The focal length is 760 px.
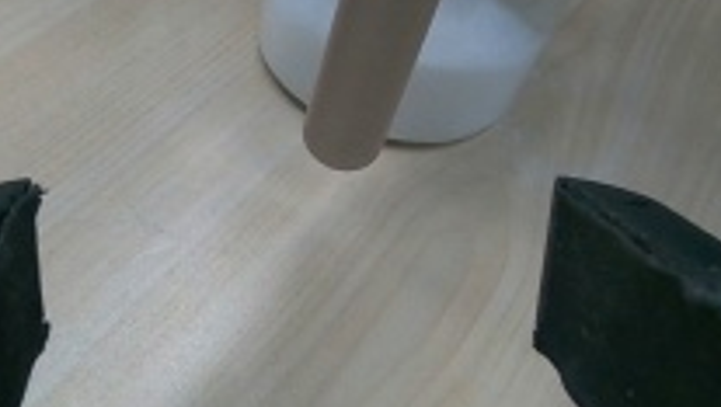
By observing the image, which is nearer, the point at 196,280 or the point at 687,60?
the point at 196,280

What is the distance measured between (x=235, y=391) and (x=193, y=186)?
56 millimetres

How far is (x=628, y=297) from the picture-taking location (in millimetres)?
88

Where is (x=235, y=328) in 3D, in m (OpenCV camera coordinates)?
(-0.028, 0.027, 0.164)

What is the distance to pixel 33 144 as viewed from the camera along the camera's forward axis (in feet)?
0.594

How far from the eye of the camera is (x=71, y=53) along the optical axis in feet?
0.673

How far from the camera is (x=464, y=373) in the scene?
0.565ft

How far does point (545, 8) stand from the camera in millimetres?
195

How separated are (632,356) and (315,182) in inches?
4.69

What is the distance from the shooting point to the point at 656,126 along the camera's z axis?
0.247 metres

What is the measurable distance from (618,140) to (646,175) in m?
0.014

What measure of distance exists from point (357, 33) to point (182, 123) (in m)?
0.072

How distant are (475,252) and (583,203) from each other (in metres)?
0.101

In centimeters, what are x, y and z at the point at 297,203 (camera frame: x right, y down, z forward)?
(-1.6, 0.0, 19.1)

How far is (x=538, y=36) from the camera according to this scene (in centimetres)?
20.4

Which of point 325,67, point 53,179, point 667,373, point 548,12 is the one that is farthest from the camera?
point 548,12

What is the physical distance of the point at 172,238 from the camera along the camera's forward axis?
0.174m

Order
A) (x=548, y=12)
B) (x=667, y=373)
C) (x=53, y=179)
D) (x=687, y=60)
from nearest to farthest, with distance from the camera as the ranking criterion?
(x=667, y=373)
(x=53, y=179)
(x=548, y=12)
(x=687, y=60)

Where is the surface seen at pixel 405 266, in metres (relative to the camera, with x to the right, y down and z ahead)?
(0.010, 0.015, 0.187)

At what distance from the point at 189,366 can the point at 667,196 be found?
14.4 centimetres

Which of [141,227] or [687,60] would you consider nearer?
[141,227]

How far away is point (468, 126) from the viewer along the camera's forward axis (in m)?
0.214
